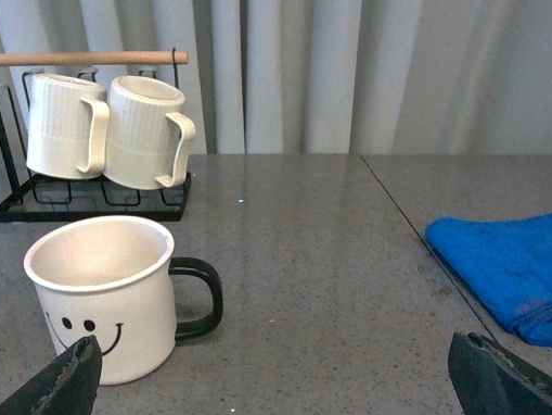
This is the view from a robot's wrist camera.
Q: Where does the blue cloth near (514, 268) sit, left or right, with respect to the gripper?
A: right
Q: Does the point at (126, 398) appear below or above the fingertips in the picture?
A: below
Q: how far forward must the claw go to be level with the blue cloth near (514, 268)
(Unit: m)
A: 0.240
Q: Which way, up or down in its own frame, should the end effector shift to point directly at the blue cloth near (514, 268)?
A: down
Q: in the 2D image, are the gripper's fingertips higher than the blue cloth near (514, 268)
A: no
